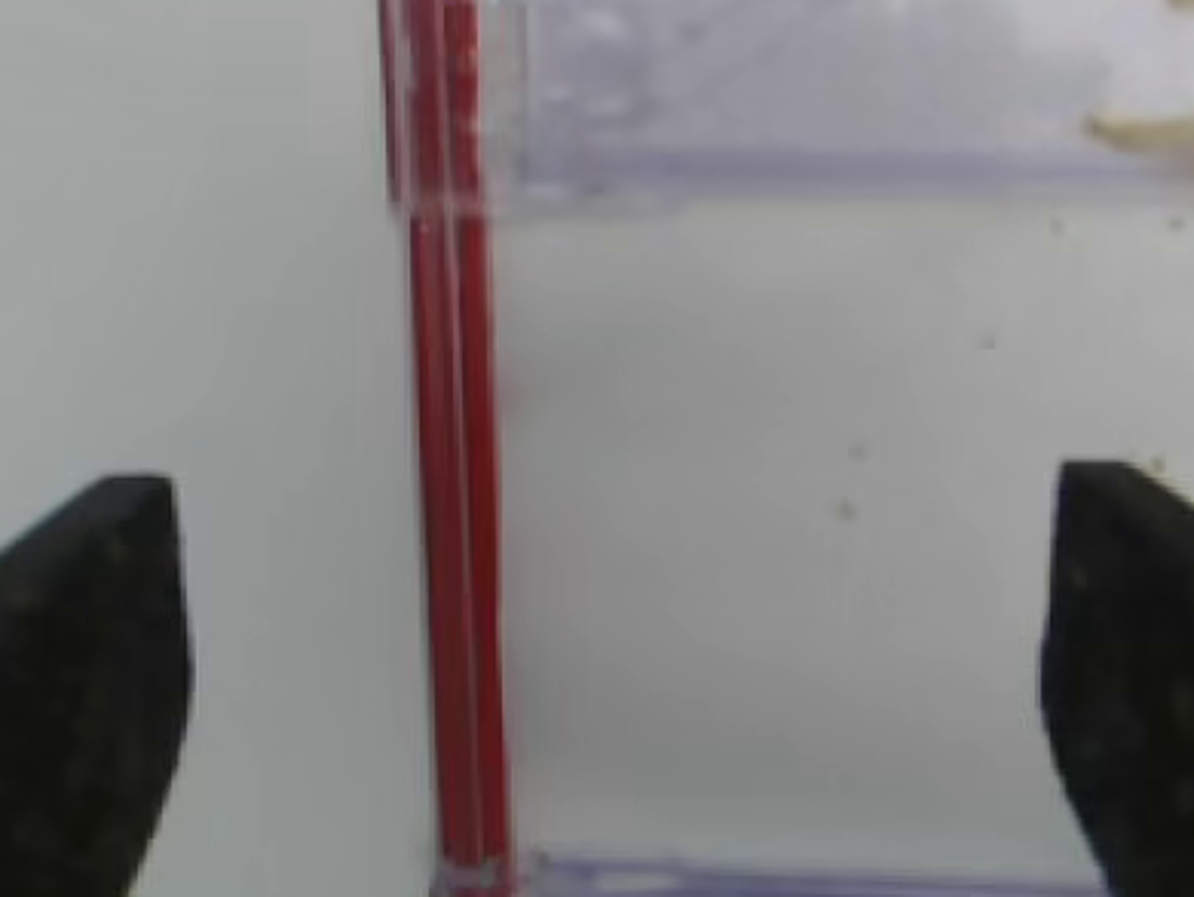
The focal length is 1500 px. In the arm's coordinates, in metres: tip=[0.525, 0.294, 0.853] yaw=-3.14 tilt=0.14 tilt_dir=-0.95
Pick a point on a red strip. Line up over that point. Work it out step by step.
Red strip: at (442, 304)
Spot straight below the gripper: (656, 278)
Error right in the picture ≈ -0.029 m
Error up in the picture ≈ -0.004 m
Picture right, in the arm's axes = (cos(yaw), sin(yaw)) = (cos(-3.14), sin(-3.14)) = (-1.000, -0.002)
Picture up, in the arm's axes = (-sin(yaw), cos(yaw)) = (0.002, -1.000)
Move = error right × picture right + error up × picture up = -0.029 × (-1.000, -0.002) + (-0.004) × (0.002, -1.000) = (0.029, 0.004) m
Goal = tip + move = (0.525, 0.294) + (0.029, 0.004) = (0.554, 0.298) m
Length of the move = √(0.029² + 0.004²) = 0.029 m
Lined up to begin with (within 0.02 m)? 0.029 ≥ 0.02, so no
